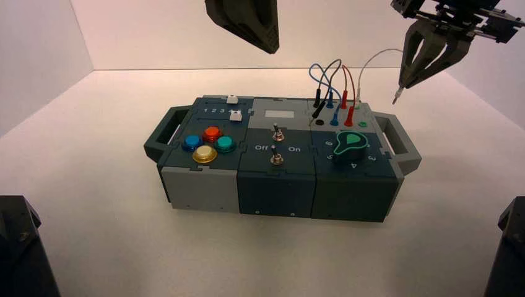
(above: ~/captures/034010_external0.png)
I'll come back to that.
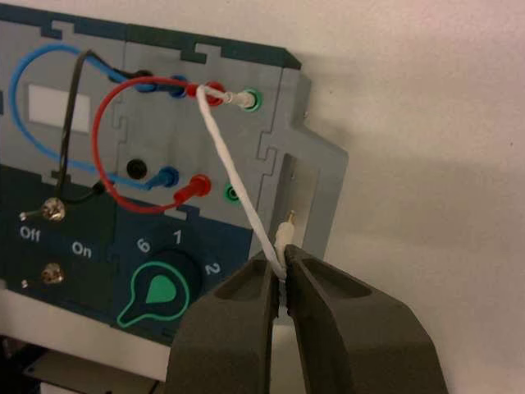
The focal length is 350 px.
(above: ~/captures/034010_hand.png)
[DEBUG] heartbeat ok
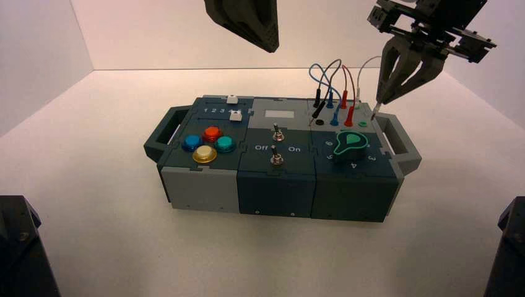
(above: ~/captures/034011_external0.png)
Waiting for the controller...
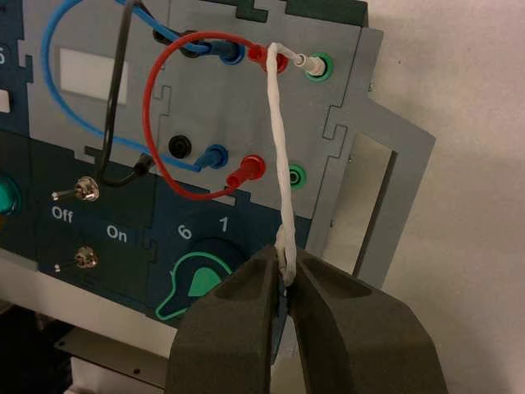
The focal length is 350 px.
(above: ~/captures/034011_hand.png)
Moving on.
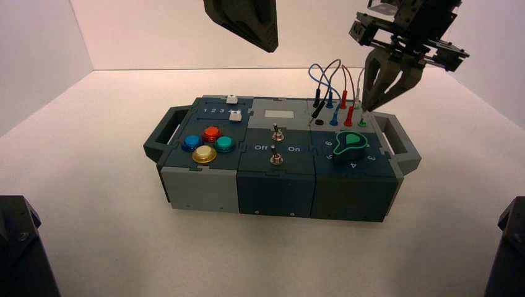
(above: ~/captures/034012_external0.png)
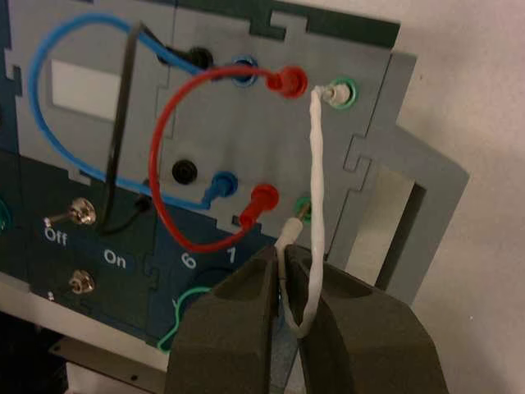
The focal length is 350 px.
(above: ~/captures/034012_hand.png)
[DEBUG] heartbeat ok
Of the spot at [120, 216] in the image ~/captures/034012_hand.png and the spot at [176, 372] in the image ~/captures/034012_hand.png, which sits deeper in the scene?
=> The spot at [120, 216] in the image ~/captures/034012_hand.png
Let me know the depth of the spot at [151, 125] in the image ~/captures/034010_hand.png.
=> 22.3 centimeters
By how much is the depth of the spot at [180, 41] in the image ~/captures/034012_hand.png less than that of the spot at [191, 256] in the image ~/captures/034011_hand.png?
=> 3.6 centimeters
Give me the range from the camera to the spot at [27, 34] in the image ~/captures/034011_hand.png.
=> 21.3 centimeters
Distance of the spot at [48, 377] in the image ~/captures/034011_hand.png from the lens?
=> 52.9 centimeters
